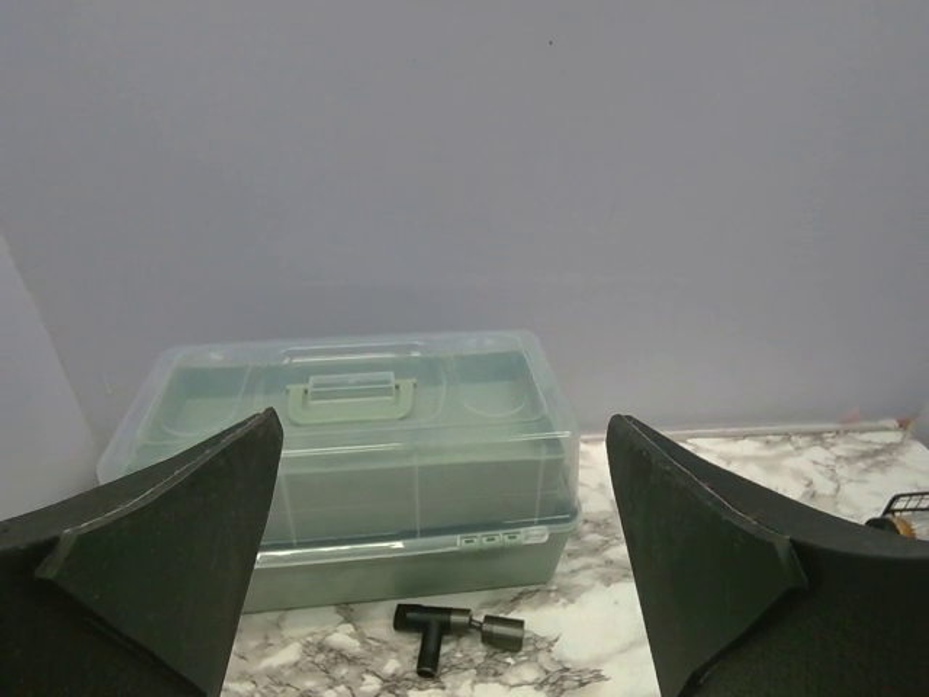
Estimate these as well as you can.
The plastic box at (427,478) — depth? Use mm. roughly 489 mm
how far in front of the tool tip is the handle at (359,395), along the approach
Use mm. roughly 231 mm
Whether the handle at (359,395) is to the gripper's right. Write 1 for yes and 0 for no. 0
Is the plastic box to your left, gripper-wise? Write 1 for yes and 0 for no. 1
